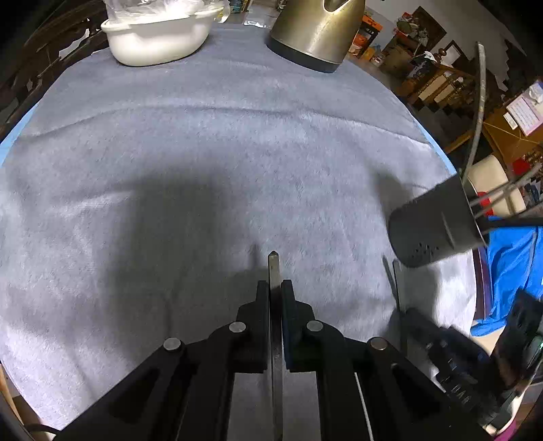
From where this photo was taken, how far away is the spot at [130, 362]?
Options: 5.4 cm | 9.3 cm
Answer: 9.3 cm
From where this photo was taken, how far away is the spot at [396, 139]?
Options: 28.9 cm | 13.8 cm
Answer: 28.9 cm
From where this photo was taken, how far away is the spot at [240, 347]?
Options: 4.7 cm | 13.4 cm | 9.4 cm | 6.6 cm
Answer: 6.6 cm
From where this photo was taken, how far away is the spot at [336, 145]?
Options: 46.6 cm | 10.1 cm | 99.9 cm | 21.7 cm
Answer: 21.7 cm
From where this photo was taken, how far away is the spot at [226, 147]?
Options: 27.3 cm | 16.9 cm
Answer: 16.9 cm
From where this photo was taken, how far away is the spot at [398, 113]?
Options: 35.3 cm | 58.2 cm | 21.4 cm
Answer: 35.3 cm
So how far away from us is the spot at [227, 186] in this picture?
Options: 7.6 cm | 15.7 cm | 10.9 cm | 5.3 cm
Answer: 15.7 cm
